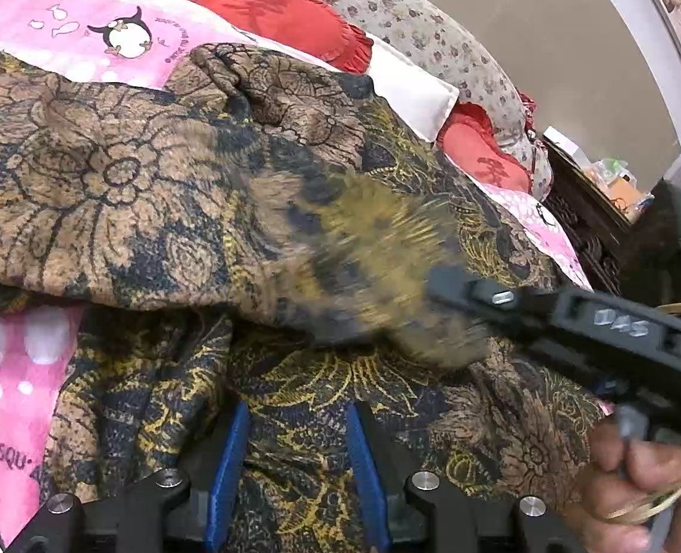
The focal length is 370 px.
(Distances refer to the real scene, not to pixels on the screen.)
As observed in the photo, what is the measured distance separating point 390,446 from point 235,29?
0.31m

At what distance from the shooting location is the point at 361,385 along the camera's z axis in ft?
0.45

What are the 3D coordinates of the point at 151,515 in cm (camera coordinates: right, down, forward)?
(-3.5, 4.5, 5.2)

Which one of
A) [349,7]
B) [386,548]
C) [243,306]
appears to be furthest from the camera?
[349,7]

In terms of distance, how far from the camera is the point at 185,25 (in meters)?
0.20

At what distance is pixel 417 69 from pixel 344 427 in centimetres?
90.0

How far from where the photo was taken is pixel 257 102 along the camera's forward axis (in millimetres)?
209

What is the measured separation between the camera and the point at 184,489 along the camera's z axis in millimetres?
63

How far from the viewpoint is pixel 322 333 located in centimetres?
13.4

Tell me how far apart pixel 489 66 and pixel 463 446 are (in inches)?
42.22

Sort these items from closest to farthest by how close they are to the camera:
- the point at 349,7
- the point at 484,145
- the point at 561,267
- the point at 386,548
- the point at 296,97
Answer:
the point at 386,548 → the point at 296,97 → the point at 561,267 → the point at 349,7 → the point at 484,145

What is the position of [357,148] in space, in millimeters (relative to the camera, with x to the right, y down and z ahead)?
(14, -89, 247)

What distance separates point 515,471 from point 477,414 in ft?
0.13

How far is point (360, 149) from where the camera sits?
249 mm

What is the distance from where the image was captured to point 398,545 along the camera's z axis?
0.06 meters

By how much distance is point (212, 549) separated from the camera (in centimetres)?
5.4

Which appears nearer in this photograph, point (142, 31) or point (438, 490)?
point (438, 490)

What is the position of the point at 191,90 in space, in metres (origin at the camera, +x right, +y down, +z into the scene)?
(-0.080, -0.109, 0.178)

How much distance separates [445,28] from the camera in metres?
0.80

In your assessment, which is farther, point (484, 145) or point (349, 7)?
point (484, 145)

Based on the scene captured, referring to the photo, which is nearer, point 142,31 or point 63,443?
point 63,443

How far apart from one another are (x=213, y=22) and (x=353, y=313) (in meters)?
0.25

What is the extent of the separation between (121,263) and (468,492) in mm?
153
